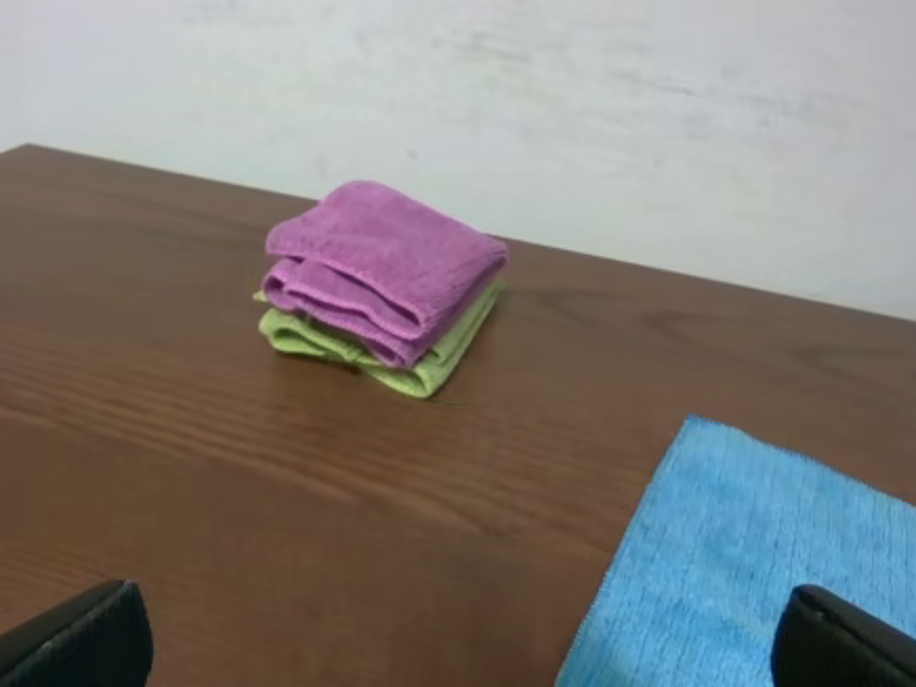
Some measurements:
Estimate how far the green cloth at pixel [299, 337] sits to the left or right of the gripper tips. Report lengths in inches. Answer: Left by 3.8 inches
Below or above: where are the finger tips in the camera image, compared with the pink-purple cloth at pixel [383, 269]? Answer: Below
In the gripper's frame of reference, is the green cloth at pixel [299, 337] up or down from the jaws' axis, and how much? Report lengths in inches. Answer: Down by 3.5 inches
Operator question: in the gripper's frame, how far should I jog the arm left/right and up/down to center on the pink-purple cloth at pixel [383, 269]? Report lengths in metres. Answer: Left by 0.042 metres; down by 0.042 metres
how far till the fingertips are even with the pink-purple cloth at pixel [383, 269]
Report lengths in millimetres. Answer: Roughly 298 millimetres
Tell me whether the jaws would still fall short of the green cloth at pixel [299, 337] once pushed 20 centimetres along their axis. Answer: Yes
